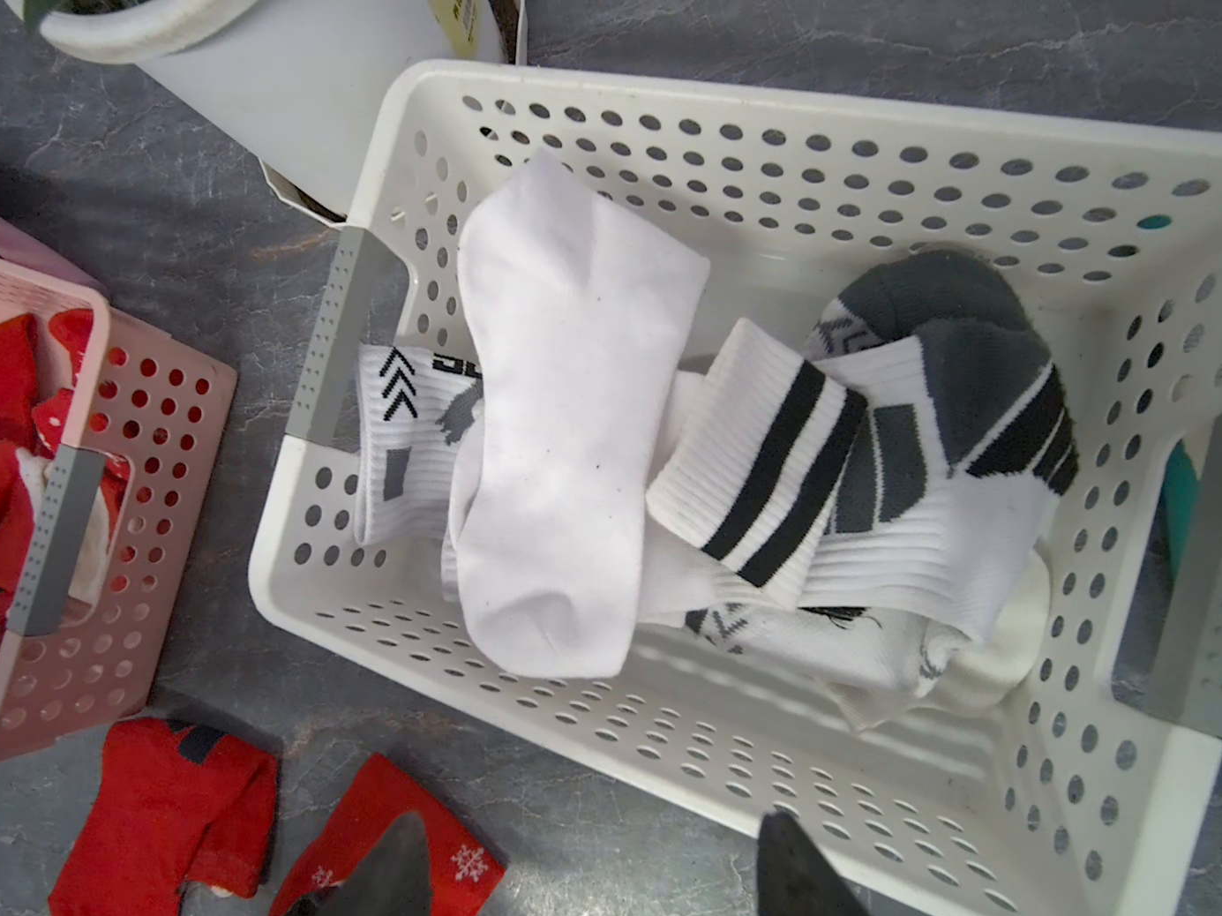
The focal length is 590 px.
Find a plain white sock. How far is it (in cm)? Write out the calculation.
Pixel: (561, 413)
Edges: (500, 666), (597, 194)
Size in the image = √((597 - 500)² + (666 - 194)²) = 482 px
Actual size ≈ 16.1 cm
Distance = focal length · actual size / size in the image = 590 · 16.1 / 482 = 19.7 cm
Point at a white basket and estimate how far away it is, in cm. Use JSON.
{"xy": [836, 118], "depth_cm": 18.4}
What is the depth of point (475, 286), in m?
0.210
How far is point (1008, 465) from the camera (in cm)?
18.1
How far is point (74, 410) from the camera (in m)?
0.259
